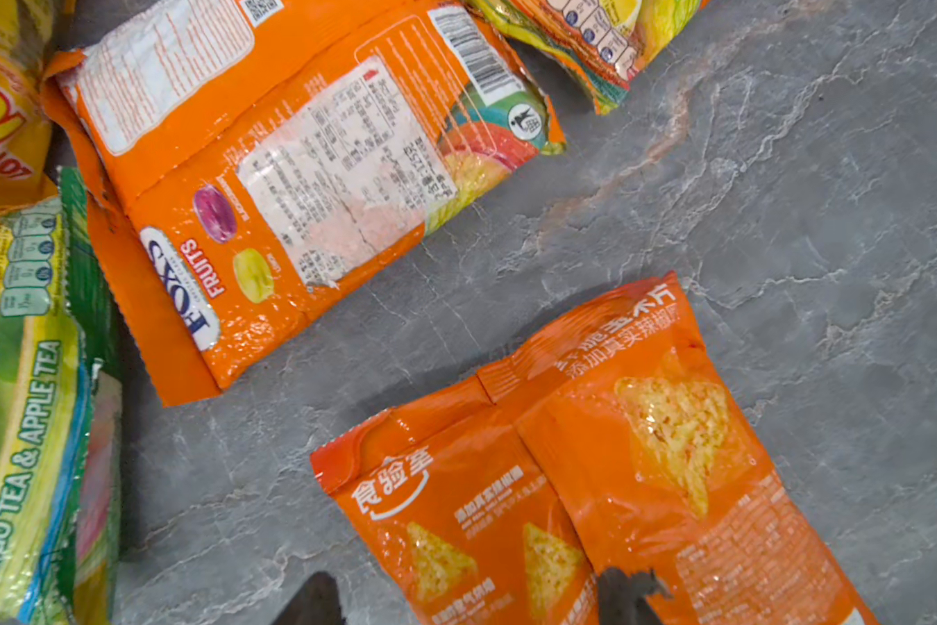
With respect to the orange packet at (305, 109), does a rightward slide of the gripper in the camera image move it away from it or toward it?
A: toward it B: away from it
B
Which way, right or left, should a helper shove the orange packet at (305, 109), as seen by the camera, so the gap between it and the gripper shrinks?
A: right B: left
A
